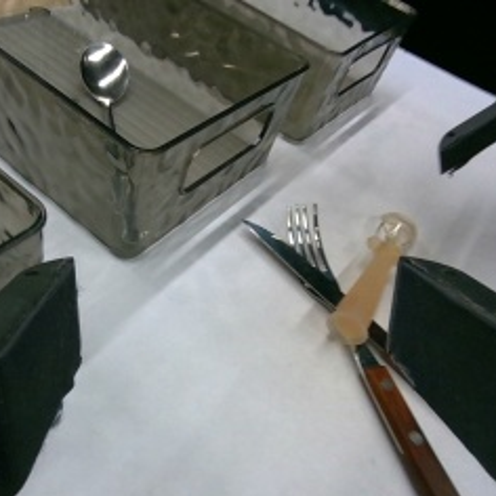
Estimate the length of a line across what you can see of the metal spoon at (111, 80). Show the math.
Actual size: about 3.1 cm
Opposite edges: (92, 93), (127, 71)
Size in the image = sqrt((127 - 92)^2 + (93 - 71)^2) = 41 px
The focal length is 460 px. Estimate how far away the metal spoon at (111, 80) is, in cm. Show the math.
Distance from the camera = focal length * actual size / size in the image = 460 * 3.1 / 41 = 34.8 cm
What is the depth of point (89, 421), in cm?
19.3
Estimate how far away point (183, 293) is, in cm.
24.5
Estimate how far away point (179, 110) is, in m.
0.35
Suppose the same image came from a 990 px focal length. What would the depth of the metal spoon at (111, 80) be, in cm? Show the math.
Distance from the camera = focal length * actual size / size in the image = 990 * 3.1 / 41 = 74.9 cm
